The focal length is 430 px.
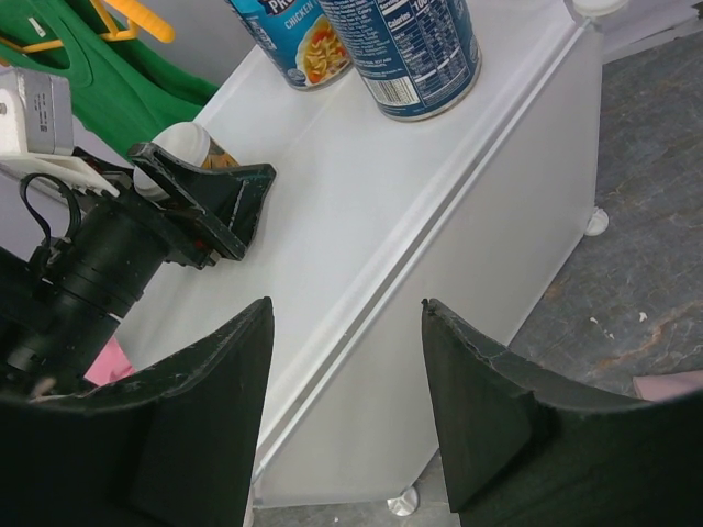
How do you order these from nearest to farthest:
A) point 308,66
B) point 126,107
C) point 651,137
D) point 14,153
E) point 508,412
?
point 508,412 < point 14,153 < point 308,66 < point 126,107 < point 651,137

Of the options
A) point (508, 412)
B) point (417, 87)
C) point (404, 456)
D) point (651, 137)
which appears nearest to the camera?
point (508, 412)

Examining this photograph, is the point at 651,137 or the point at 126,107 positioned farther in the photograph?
the point at 651,137

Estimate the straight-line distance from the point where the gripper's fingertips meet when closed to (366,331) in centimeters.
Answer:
11.4

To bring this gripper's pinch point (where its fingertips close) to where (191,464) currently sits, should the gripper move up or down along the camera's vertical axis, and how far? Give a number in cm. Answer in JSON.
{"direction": "down", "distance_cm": 1.8}

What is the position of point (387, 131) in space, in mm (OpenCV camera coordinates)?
(27, -101, 324)

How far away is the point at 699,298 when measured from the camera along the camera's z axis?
448 mm

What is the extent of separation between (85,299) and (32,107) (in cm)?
10.6

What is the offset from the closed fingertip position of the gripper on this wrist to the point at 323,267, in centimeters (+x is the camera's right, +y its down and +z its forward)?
(-1.7, -1.5, 14.0)

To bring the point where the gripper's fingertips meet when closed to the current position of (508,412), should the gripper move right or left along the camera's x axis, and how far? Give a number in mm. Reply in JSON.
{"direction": "right", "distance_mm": 28}

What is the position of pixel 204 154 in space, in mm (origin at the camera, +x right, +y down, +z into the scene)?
(-102, -77, 299)

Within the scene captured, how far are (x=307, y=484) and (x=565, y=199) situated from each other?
0.340m

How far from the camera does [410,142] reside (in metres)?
0.307

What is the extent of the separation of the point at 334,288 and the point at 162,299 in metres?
0.158

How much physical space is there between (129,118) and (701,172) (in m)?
0.678

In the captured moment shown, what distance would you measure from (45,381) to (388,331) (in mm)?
199

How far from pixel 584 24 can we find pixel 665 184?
32.7cm

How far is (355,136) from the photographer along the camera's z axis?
0.337 metres

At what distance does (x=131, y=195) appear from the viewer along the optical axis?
0.852ft

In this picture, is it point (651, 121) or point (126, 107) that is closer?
point (126, 107)

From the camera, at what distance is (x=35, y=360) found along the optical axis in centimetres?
23.0

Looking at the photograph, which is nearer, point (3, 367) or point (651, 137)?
point (3, 367)

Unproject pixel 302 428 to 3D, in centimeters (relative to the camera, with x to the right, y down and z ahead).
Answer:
(-2.9, 9.9, 25.8)

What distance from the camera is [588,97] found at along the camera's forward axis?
1.099 ft

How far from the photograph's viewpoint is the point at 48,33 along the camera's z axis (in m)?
0.435

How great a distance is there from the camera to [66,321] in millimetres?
241

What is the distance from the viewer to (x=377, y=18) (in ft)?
0.791
